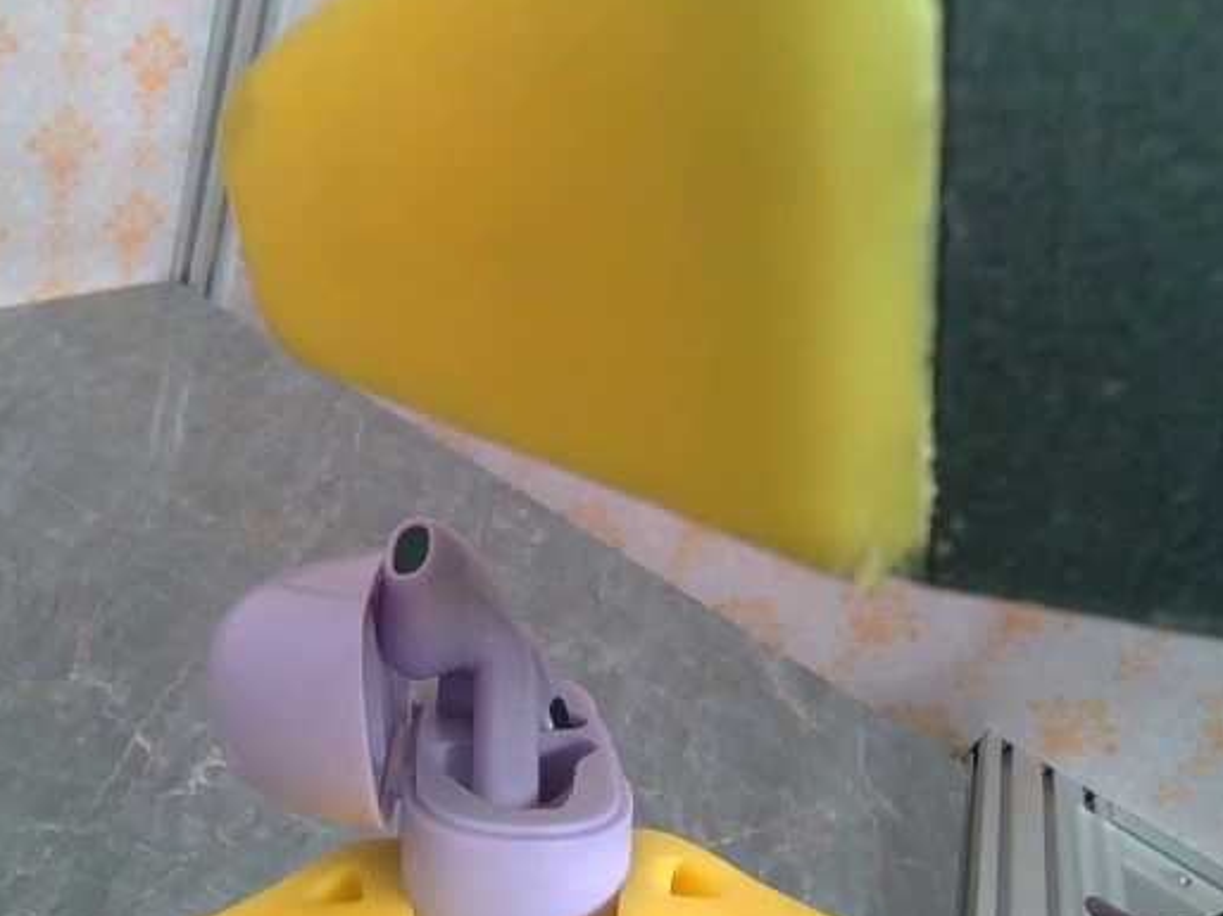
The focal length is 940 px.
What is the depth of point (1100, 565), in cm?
4.1
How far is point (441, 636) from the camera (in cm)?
8.2
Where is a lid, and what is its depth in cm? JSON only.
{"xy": [308, 703], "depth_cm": 7.6}
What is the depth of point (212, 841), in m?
0.372
